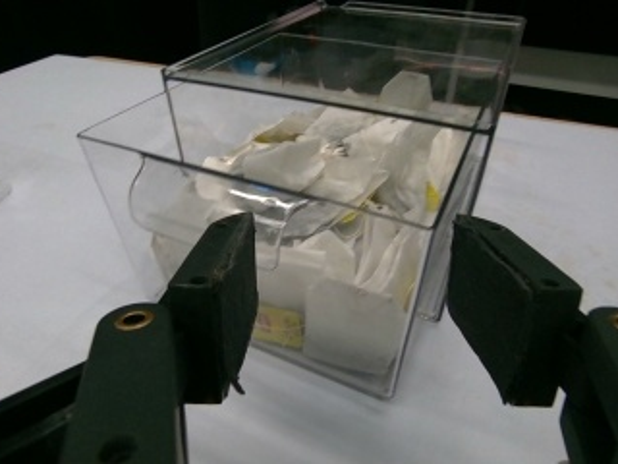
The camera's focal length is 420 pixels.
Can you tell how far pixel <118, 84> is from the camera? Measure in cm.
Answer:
50.7 cm.
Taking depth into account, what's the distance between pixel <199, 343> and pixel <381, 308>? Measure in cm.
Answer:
9.4 cm.
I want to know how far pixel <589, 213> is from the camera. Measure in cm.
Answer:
29.5 cm.
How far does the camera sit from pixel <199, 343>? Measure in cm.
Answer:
7.4 cm.
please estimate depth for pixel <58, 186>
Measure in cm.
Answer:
33.3 cm.
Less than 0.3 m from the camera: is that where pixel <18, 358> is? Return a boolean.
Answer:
True
